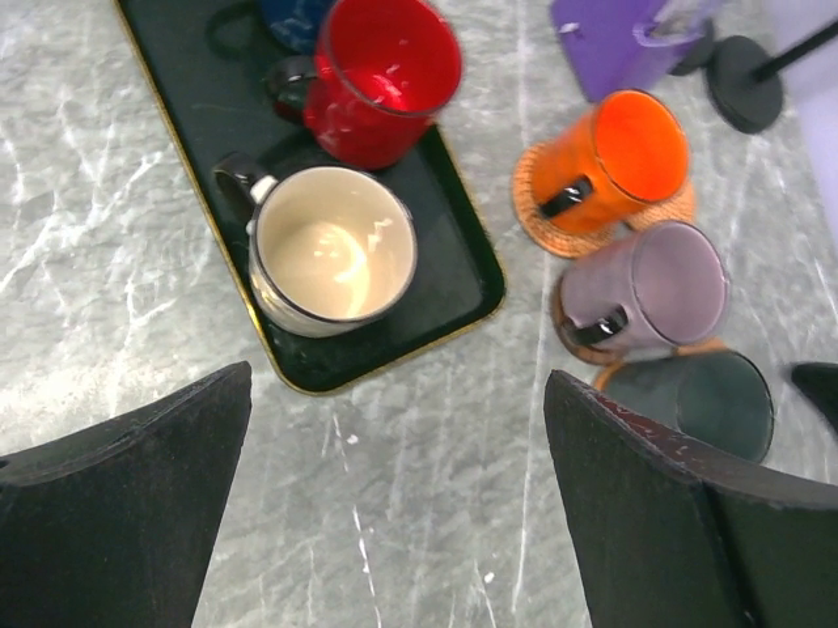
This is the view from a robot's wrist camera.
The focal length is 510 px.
<question>Which do the jaws come closer to, the dark grey-green cup at (711, 395) or the orange cup at (621, 162)? Tell me briefly.</question>
<answer>The dark grey-green cup is nearer.</answer>
<question>Determine the axial distance between the fingertips and the red cup at (385, 66). [millimeters] Tell me briefly.</question>
<answer>About 283 millimetres.</answer>
<question>Along the approach axis only, how far from the fingertips to the black tray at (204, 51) in millimeters? Tell me briefly.</question>
<answer>Looks like 282 millimetres.</answer>
